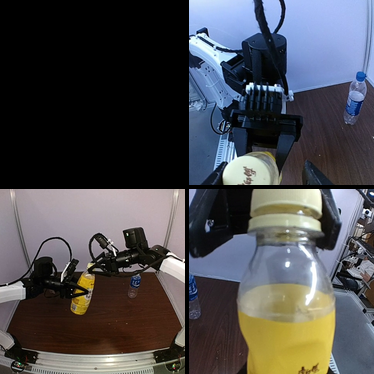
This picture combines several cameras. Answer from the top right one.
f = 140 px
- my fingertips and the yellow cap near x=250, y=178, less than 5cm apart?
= Yes
